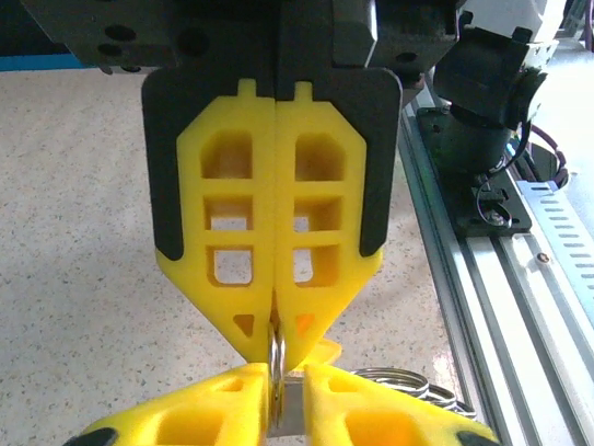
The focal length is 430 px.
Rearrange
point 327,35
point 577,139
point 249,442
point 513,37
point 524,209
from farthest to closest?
point 577,139
point 524,209
point 513,37
point 327,35
point 249,442

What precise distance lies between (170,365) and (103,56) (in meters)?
0.257

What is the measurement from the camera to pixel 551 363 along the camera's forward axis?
312 mm

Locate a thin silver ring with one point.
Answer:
[276, 364]

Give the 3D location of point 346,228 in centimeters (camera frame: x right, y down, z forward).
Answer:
(1.1, 0.1, 9.3)

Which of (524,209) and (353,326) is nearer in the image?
(353,326)

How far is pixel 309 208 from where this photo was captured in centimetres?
9.7

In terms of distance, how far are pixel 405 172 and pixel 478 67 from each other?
134mm

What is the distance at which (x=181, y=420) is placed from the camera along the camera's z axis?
70 millimetres

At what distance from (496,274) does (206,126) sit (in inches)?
13.52

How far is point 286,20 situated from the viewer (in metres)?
0.081

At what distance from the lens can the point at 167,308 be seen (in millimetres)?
347

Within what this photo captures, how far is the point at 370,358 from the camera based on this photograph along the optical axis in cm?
31.5

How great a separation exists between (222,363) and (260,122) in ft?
0.872

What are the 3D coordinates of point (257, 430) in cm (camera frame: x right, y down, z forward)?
(-0.6, 3.3, 6.6)

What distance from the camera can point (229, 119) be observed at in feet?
0.277

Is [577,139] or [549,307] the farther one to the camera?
[577,139]

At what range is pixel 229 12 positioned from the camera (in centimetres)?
8.6
